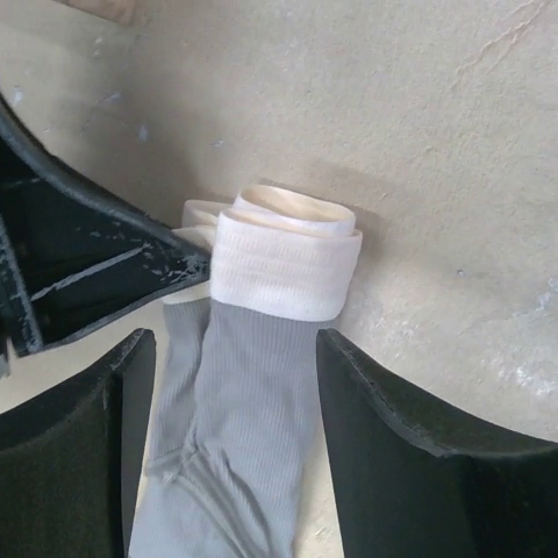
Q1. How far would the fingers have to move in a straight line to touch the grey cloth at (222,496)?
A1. 154 mm

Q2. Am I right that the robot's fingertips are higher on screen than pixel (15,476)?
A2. yes

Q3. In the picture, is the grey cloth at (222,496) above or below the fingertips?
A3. below

